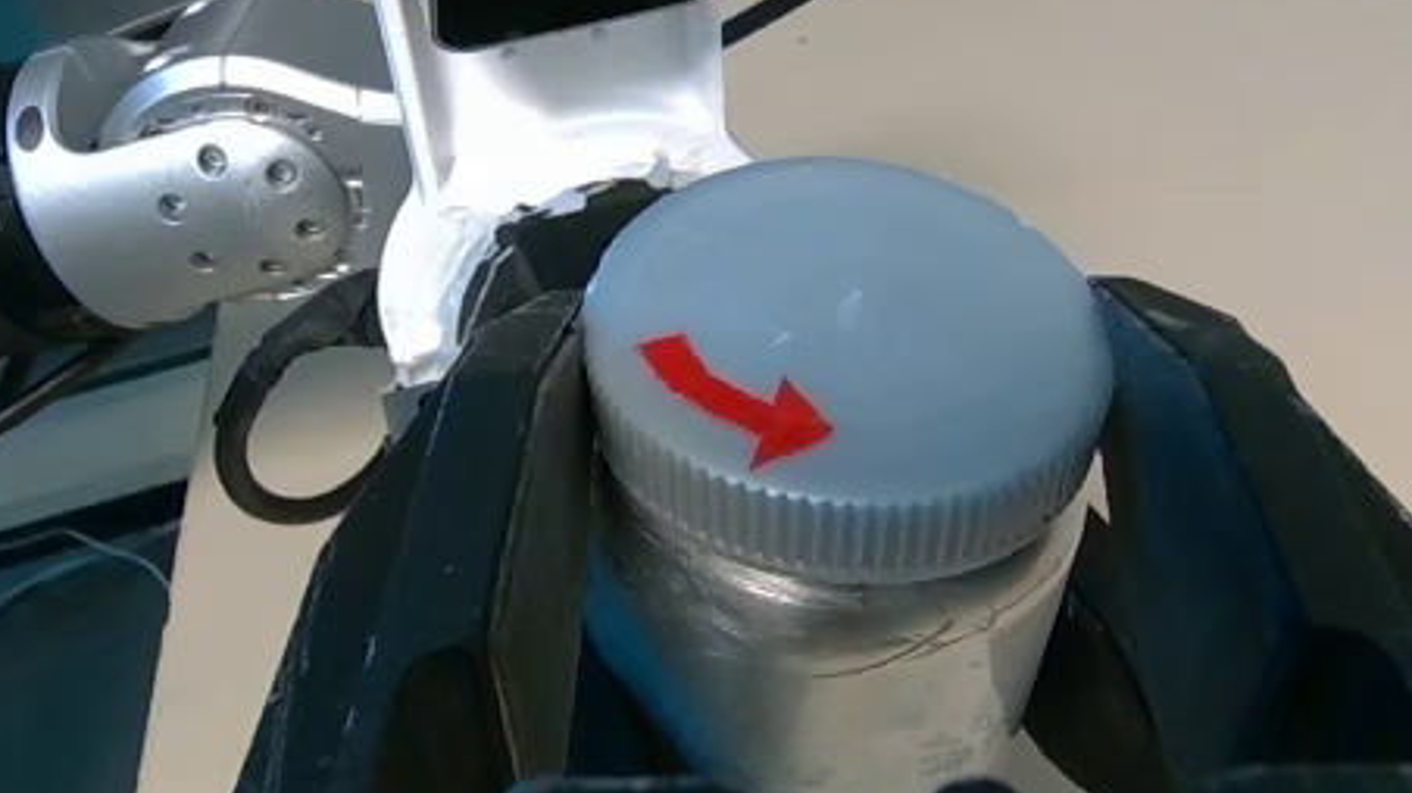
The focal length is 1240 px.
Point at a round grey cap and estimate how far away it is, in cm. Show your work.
Position in the image: (848, 363)
Edges: (588, 371), (1110, 371)
Apparent size = 1110 - 588 = 522 px
Real size ≈ 4.8 cm
Distance from the camera = focal length * real size / apparent size = 1240 * 4.8 / 522 = 11.4 cm
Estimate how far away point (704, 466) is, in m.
0.104
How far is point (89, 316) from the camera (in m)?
0.254
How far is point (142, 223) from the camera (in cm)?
23.6
